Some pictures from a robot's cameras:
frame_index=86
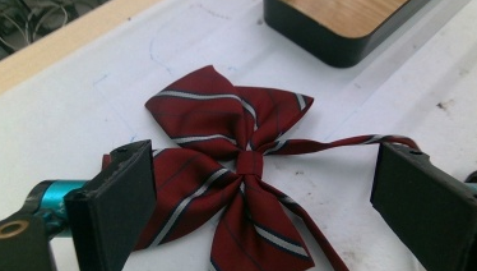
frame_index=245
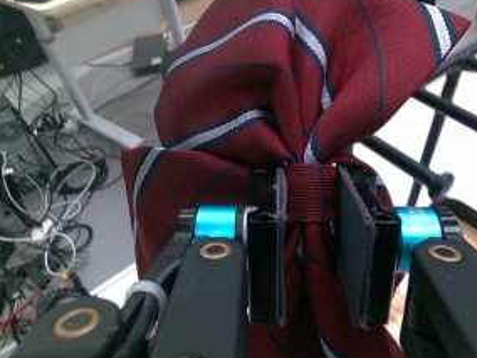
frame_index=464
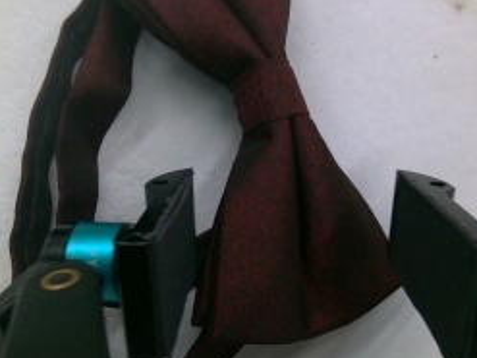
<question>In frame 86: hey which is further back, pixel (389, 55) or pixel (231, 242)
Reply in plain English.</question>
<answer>The more distant is pixel (389, 55).</answer>
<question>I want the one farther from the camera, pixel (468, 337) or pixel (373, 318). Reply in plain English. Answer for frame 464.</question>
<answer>That would be pixel (373, 318).</answer>
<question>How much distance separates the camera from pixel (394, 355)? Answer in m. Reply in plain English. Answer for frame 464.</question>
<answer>I'd say 0.117 meters.</answer>
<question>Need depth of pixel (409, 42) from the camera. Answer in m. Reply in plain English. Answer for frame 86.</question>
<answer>The camera is 0.225 meters from pixel (409, 42).</answer>
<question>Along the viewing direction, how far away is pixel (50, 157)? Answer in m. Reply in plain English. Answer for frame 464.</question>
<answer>It's 0.125 meters away.</answer>
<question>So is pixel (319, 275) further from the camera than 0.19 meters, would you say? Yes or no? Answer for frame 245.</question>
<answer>no</answer>
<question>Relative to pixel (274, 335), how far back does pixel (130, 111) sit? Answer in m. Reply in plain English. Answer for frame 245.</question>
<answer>Approximately 1.713 meters.</answer>
